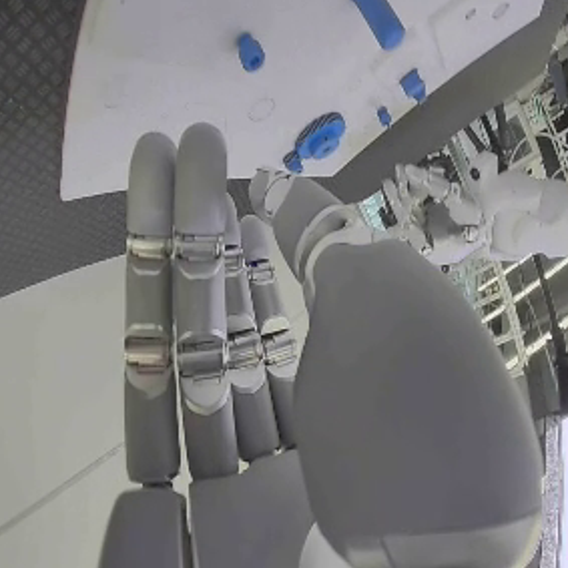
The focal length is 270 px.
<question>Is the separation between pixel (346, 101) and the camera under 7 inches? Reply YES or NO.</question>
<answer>NO.</answer>
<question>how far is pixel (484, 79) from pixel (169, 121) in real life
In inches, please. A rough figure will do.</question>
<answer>19 inches.</answer>
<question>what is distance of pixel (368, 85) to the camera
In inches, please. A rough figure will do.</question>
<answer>9 inches.</answer>
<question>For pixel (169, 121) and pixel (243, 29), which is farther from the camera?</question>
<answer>Pixel (169, 121).</answer>
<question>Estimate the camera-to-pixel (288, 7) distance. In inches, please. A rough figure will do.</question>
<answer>5 inches.</answer>
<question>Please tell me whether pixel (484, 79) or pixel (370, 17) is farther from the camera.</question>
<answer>Pixel (484, 79).</answer>
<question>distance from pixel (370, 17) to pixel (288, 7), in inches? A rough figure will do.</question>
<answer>2 inches.</answer>
